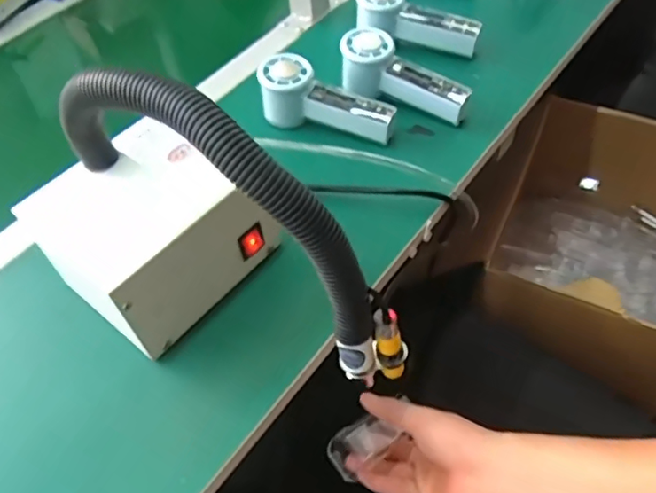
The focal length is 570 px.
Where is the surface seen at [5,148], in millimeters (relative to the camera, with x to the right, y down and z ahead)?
(-790, -240, 1408)

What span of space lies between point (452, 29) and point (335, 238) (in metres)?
0.431

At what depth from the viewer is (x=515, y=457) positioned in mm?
461

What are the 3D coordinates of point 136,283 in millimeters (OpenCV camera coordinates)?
(-152, 29, 455)

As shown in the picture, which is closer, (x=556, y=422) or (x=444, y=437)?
(x=444, y=437)

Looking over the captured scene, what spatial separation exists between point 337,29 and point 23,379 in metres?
0.542

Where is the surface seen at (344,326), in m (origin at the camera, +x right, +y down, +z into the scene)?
(0.012, 0.057, 0.410)

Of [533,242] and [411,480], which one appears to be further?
[533,242]

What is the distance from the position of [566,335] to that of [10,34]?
86.4cm

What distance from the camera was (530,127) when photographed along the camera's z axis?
3.152 feet

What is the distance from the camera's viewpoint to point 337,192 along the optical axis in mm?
568

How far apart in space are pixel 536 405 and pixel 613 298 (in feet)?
0.581

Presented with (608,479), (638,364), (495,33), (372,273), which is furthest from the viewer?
(495,33)

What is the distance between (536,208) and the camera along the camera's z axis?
3.414ft

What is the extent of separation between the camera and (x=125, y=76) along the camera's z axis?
362 mm

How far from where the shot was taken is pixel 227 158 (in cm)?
33.8

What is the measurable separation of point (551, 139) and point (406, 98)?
1.457ft

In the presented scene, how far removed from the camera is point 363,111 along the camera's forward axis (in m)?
0.594

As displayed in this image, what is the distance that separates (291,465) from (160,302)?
38.26 inches

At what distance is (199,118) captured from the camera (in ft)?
1.111

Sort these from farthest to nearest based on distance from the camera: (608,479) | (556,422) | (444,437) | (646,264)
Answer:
(646,264) > (556,422) > (444,437) > (608,479)

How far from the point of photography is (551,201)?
1036 millimetres

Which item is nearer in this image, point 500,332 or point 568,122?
point 500,332
